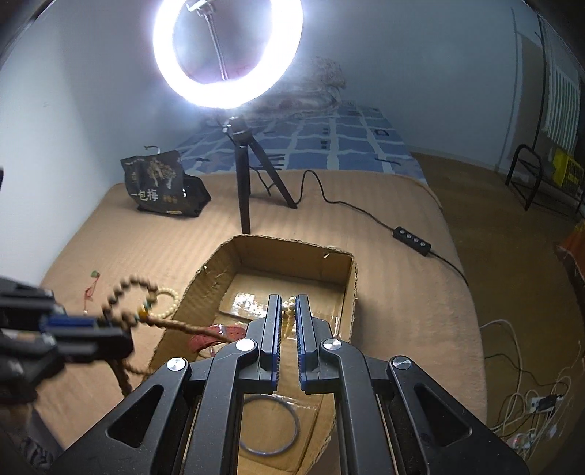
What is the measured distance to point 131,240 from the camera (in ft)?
1.351

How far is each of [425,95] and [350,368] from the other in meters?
1.695

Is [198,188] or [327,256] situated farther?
[198,188]

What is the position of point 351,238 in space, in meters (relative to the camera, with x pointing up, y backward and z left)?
(0.008, -0.356, -0.103)

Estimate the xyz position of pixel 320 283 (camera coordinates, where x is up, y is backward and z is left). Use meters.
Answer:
(-0.053, -0.289, -0.042)

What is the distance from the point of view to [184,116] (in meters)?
0.922

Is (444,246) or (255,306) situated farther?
(444,246)

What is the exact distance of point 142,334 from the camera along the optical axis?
25.4 centimetres

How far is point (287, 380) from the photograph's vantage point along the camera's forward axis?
0.675 ft

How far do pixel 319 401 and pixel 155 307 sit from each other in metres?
0.262

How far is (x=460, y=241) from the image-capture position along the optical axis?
0.767 metres

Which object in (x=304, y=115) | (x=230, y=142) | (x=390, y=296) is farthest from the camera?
(x=304, y=115)

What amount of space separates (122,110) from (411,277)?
1006 millimetres

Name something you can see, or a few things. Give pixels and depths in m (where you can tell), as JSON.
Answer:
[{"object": "thin ring bangle", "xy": [271, 426]}, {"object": "black tripod", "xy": [242, 182], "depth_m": 0.353}, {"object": "cream bead strand", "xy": [287, 310]}, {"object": "box", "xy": [350, 292]}]

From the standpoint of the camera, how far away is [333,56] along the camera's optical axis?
3.365 ft

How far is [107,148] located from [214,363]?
0.864m

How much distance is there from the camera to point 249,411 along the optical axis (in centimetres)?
18.1

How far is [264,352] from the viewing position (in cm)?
7.7
